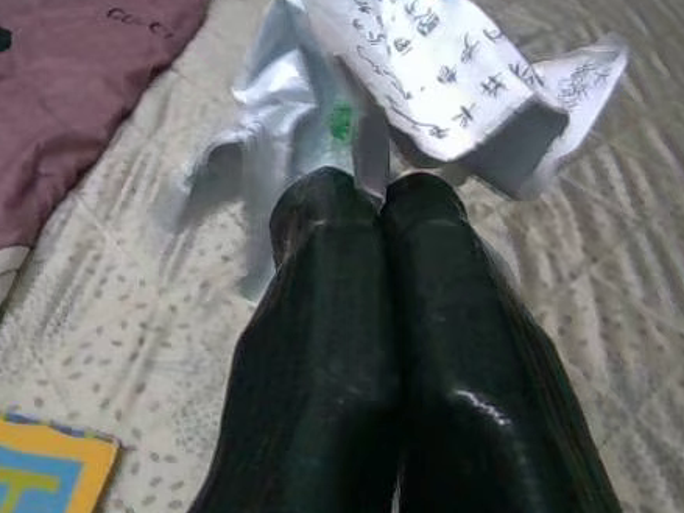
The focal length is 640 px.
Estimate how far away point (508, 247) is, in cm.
56.1
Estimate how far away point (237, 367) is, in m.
0.071
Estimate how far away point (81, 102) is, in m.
0.655
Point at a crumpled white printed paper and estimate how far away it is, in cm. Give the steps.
Location: (446, 89)
Opposite edges: (306, 16), (588, 132)
Span in the image = sqrt((588 - 306)^2 + (132 - 16)^2) = 305 px
Real span: about 5.6 cm
Depth = focal length * real span / span in the image = 640 * 5.6 / 305 = 11.8 cm
